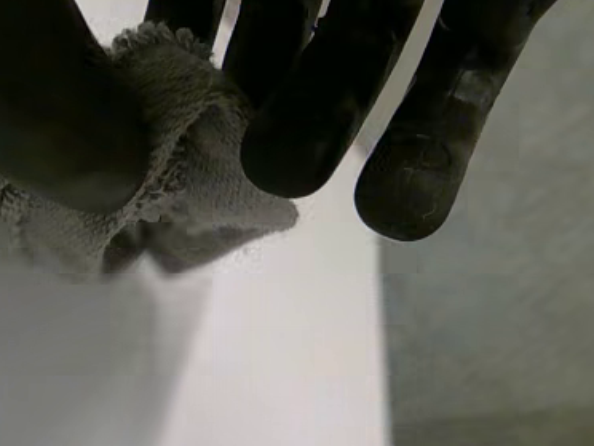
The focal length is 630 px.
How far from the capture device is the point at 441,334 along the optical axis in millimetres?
789

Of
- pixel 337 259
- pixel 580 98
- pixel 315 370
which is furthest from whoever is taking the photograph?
pixel 580 98

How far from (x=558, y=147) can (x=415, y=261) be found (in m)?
0.182

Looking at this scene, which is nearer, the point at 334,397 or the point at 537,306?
the point at 334,397

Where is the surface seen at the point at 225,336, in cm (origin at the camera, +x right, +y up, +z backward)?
(-3.1, -5.0, -27.5)

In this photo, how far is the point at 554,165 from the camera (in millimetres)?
662

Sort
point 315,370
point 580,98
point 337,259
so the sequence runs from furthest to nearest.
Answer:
1. point 580,98
2. point 337,259
3. point 315,370

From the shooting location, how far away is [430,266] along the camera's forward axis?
0.727 meters

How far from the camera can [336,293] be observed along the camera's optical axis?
1.249ft

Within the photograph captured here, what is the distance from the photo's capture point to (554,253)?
0.716 metres

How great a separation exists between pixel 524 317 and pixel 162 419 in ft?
2.054

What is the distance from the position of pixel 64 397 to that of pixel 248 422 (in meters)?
0.092

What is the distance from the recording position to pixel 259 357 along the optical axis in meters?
0.288

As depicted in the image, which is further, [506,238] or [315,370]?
[506,238]

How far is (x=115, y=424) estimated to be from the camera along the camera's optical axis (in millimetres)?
205

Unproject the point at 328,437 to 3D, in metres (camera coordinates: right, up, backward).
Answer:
(0.015, -0.103, -0.305)

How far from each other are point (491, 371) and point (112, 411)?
0.691 m

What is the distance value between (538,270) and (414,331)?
15.6 cm

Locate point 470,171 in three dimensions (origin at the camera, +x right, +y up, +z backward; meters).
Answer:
(0.172, 0.051, -0.667)

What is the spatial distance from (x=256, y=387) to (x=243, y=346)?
0.062 feet

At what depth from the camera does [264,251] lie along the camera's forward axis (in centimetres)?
33.6

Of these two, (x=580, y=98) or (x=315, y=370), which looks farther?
(x=580, y=98)

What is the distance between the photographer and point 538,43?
1.970 feet
